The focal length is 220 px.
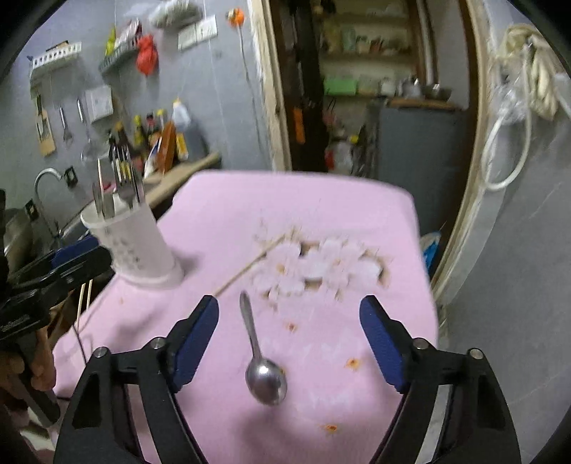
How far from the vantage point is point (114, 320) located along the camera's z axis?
231 mm

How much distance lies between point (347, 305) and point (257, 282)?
113 mm

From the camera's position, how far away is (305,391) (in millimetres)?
158

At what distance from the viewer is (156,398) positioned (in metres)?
0.043

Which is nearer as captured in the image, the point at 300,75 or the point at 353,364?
the point at 353,364

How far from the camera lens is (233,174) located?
1.522ft

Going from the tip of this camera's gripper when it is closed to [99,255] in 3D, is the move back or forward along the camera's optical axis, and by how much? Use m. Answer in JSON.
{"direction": "back", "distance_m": 0.018}

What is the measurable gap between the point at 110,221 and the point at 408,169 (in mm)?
1107

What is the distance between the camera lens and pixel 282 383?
6.43 inches

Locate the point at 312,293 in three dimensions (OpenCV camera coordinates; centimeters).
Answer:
(2.9, 6.0, 24.5)

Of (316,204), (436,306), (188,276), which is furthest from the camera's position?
(436,306)

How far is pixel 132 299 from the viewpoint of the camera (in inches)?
10.40

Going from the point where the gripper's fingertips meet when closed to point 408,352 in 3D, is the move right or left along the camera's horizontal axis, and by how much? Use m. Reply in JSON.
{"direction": "right", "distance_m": 0.043}

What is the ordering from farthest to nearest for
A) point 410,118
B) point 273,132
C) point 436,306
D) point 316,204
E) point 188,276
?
1. point 436,306
2. point 410,118
3. point 273,132
4. point 316,204
5. point 188,276

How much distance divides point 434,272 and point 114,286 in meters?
1.165

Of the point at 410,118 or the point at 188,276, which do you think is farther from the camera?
the point at 410,118

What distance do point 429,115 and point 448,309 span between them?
93.9cm

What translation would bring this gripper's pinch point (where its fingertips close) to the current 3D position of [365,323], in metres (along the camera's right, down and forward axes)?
(0.039, 0.005, -0.028)

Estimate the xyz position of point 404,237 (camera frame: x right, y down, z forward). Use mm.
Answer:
(173, -4, 292)

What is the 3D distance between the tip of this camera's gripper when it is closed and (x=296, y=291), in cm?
12.4

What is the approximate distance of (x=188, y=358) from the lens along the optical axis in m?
0.070

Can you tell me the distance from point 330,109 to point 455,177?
4.037 ft

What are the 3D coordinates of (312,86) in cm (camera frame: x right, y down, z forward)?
(17.1, -103.2, 119.4)

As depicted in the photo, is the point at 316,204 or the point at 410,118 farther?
the point at 410,118

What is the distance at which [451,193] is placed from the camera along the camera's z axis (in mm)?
896

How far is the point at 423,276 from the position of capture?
0.776ft

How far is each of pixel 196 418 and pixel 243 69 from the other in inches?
31.94
